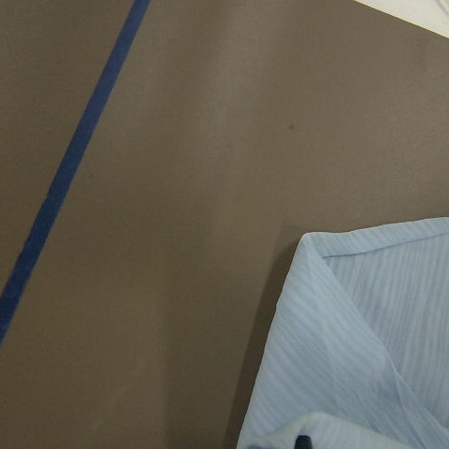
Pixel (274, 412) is 19 mm above the table.
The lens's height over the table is 254 mm.
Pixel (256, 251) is 0 mm above the table.
